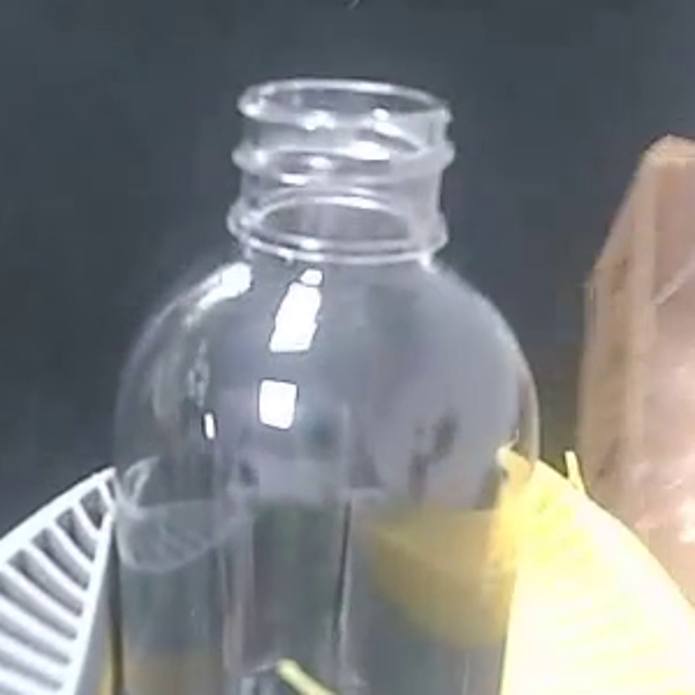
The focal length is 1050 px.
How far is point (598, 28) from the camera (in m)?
0.42
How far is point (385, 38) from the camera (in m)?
0.40
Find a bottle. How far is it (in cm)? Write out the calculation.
Location: (325, 404)
Edges: (119, 471), (503, 471)
Apparent size = 503 - 119 = 384 px
True size: about 3.8 cm
Depth = focal length * true size / apparent size = 1050 * 3.8 / 384 = 10.4 cm
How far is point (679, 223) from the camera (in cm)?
26.5
